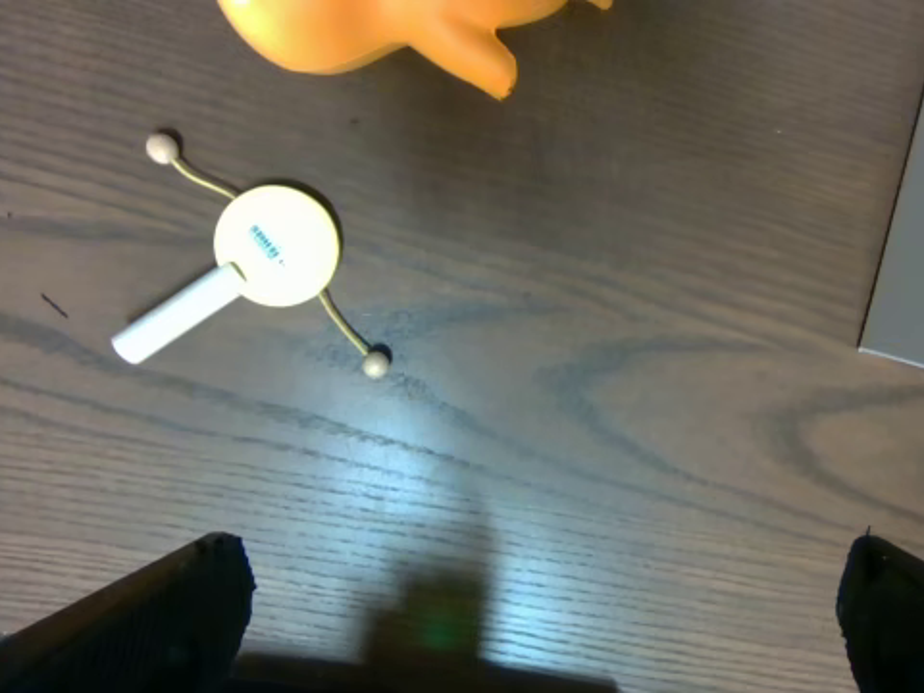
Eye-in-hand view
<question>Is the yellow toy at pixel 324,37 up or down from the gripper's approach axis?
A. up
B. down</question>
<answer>A</answer>
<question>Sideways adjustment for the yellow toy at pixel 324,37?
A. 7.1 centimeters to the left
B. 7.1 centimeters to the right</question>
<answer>A</answer>
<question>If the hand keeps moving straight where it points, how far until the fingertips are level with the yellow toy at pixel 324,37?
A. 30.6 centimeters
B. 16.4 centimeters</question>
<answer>B</answer>
